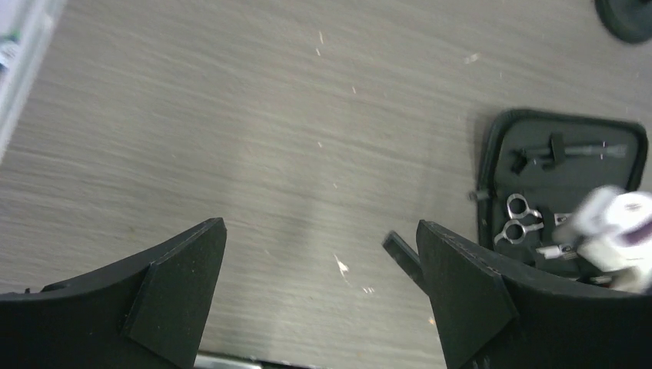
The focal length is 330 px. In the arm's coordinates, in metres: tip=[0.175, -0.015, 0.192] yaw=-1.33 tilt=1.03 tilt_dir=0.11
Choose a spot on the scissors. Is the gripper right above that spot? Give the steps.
Scissors: at (517, 219)
Where the gripper would land: (281, 230)
Gap right in the image ≈ 0.266 m
Gap up in the image ≈ 0.012 m
Image right, in the arm's axes = (cos(yaw), sin(yaw)) = (cos(-1.33), sin(-1.33)) = (0.238, -0.971)
Image up, in the arm's axes = (-sin(yaw), cos(yaw)) = (0.971, 0.238)
Move = gap right × image right + gap up × image up = 0.266 × (0.238, -0.971) + 0.012 × (0.971, 0.238) = (0.075, -0.255) m
Target = tip + move = (0.175, -0.015) + (0.075, -0.255) = (0.250, -0.270) m
Length of the move = √(0.075² + (-0.255)²) = 0.266 m
Lined up (within 0.02 m)? 0.266 ≥ 0.02, so no
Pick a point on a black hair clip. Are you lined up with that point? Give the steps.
Black hair clip: at (561, 150)
Where the gripper would land: (281, 230)
Gap right in the image ≈ 0.309 m
Gap up in the image ≈ 0.090 m
Image right, in the arm's axes = (cos(yaw), sin(yaw)) = (cos(-1.33), sin(-1.33)) = (0.238, -0.971)
Image up, in the arm's axes = (-sin(yaw), cos(yaw)) = (0.971, 0.238)
Move = gap right × image right + gap up × image up = 0.309 × (0.238, -0.971) + 0.090 × (0.971, 0.238) = (0.161, -0.279) m
Target = tip + move = (0.175, -0.015) + (0.161, -0.279) = (0.336, -0.294) m
Length of the move = √(0.161² + (-0.279)²) = 0.322 m
Lined up (within 0.02 m)? 0.322 ≥ 0.02, so no
